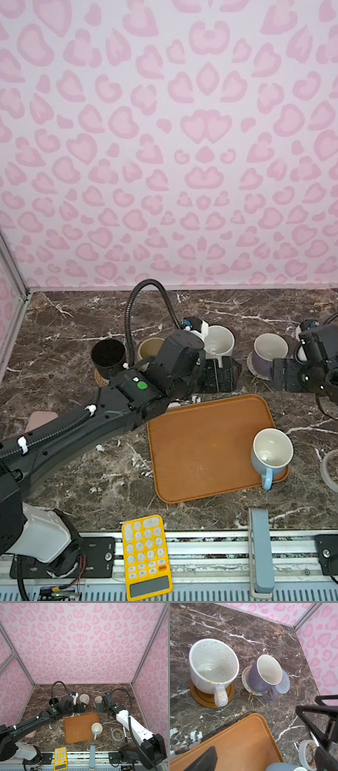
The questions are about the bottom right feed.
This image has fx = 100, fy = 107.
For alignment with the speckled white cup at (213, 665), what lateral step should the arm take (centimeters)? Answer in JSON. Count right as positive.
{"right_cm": -13.5}
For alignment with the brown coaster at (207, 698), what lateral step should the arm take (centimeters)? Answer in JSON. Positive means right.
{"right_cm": -14.2}
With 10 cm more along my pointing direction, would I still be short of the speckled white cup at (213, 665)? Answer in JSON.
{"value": true}
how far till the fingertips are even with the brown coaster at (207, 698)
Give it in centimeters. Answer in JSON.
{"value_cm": 16.8}
